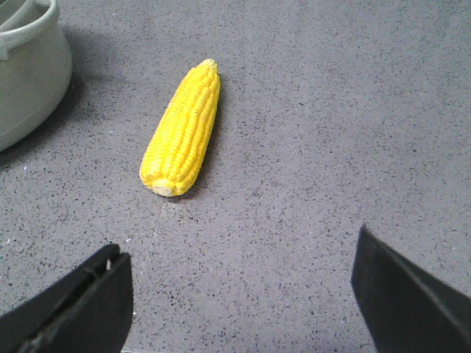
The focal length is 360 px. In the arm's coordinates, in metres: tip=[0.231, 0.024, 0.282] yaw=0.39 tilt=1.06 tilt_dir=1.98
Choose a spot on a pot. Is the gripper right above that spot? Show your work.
Pot: pixel (34, 51)
Where the gripper would land: below the image
Gap right in the image ~ -0.187 m
Gap up in the image ~ 0.249 m
Image right, in the arm's axes = (cos(yaw), sin(yaw)) = (cos(0.39), sin(0.39)) = (0.925, 0.380)
Image up, in the arm's axes = (-sin(yaw), cos(yaw)) = (-0.380, 0.925)
Move = gap right * image right + gap up * image up = -0.187 * (0.925, 0.380) + 0.249 * (-0.380, 0.925) = (-0.268, 0.159) m
Goal = tip + move = (0.231, 0.024) + (-0.268, 0.159) = (-0.037, 0.183) m
Length of the move = sqrt((-0.268)**2 + 0.159**2) = 0.312 m
Lined up (within 0.02 m)? 0.312 >= 0.02, so no
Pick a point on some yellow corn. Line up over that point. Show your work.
Yellow corn: pixel (172, 161)
Where the gripper would land: below the image
Gap right in the image ~ -0.061 m
Gap up in the image ~ 0.152 m
Image right, in the arm's axes = (cos(yaw), sin(yaw)) = (cos(0.39), sin(0.39)) = (0.925, 0.380)
Image up, in the arm's axes = (-sin(yaw), cos(yaw)) = (-0.380, 0.925)
Move = gap right * image right + gap up * image up = -0.061 * (0.925, 0.380) + 0.152 * (-0.380, 0.925) = (-0.114, 0.117) m
Goal = tip + move = (0.231, 0.024) + (-0.114, 0.117) = (0.117, 0.141) m
Length of the move = sqrt((-0.114)**2 + 0.117**2) = 0.163 m
Lined up to begin with (within 0.02 m)? 0.163 >= 0.02, so no
